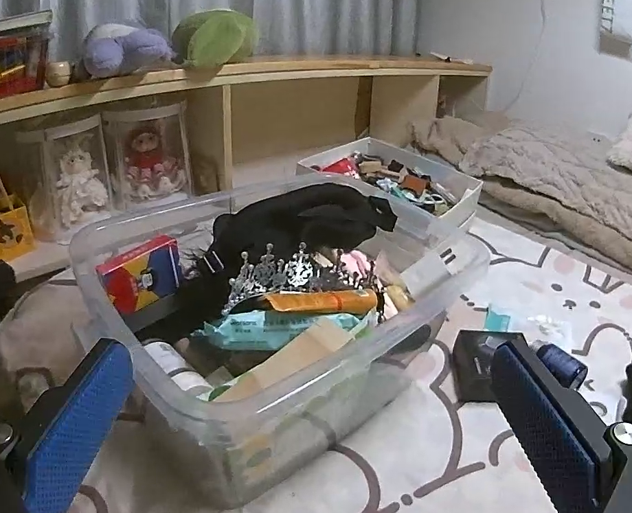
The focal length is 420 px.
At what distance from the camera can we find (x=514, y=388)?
0.325 feet

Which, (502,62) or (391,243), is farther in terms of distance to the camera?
(502,62)

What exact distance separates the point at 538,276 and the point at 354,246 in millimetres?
468

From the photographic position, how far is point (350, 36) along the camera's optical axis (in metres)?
1.23

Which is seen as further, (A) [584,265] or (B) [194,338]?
(A) [584,265]

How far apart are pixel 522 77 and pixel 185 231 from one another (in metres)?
1.28

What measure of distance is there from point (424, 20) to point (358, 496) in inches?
62.76

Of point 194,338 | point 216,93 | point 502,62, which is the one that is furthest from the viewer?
point 502,62

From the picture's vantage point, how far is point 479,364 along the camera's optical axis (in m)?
0.49

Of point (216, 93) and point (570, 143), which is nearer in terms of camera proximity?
point (216, 93)

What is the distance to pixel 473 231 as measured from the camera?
0.89 metres

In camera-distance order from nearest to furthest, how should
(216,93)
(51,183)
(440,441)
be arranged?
(440,441), (51,183), (216,93)

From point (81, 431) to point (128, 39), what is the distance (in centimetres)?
61.8

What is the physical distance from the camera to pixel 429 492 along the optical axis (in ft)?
1.23

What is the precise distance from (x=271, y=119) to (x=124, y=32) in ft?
1.93

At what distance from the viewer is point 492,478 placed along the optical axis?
1.264 ft

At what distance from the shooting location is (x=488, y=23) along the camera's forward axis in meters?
1.23

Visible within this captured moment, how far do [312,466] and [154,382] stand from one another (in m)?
0.24

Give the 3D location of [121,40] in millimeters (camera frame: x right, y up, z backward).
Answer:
(-295, 319, -528)

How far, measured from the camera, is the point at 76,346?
48.3 centimetres

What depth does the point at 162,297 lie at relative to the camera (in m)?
0.43

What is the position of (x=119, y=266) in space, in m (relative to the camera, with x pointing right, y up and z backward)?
(-0.187, -0.012, -0.374)

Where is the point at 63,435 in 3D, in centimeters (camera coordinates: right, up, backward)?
(-5.5, -4.1, -7.6)
